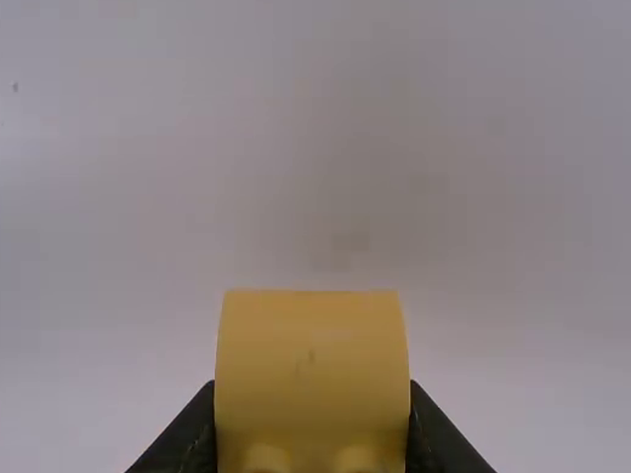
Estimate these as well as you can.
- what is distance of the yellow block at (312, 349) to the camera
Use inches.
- 3.1 inches or so.
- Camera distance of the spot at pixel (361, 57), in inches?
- About 5.2 inches.
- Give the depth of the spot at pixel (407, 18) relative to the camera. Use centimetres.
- The depth is 12.8 centimetres.
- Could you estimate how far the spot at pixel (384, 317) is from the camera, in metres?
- The camera is 0.086 metres from the spot at pixel (384, 317).
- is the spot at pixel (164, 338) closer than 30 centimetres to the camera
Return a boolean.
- True
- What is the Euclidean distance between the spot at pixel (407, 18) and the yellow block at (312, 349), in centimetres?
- Around 9.5 centimetres.
